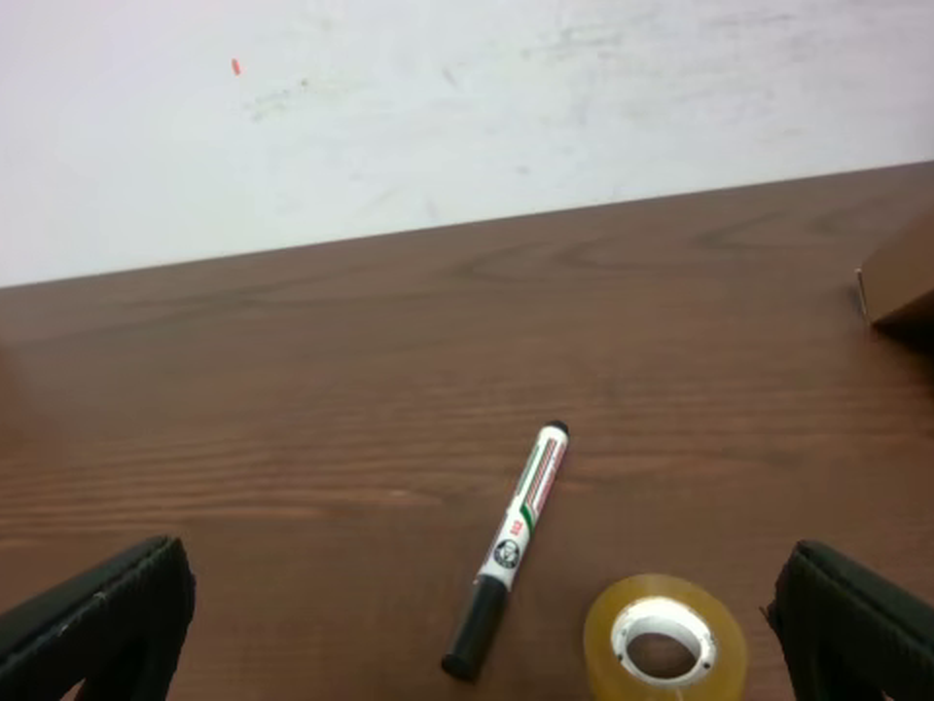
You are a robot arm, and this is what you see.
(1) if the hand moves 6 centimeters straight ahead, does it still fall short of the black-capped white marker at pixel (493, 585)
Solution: yes
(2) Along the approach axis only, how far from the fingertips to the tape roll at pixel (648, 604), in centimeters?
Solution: 9.7 centimeters.
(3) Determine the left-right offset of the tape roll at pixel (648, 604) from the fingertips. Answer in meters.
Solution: 0.064 meters to the right.
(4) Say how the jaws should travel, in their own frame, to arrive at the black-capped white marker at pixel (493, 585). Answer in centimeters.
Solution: 0.7 centimeters to the right / 12.6 centimeters down / 11.8 centimeters forward.
